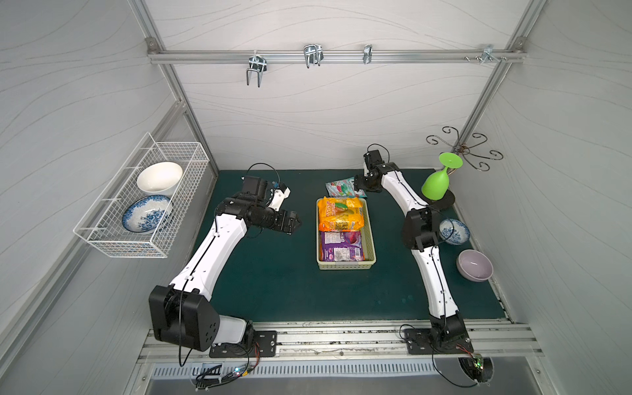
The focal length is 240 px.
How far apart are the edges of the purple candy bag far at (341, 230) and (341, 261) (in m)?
0.12
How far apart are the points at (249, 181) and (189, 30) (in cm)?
58.5
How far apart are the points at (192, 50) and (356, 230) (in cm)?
86.7
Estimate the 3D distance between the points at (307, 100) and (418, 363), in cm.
98.0
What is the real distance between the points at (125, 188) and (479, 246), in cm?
129.1
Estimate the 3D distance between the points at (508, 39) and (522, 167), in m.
0.44
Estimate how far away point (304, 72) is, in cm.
90.2
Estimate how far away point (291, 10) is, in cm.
74.8
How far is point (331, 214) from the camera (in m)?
0.95
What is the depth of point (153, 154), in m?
0.76
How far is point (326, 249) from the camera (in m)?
0.88
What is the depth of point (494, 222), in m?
0.78
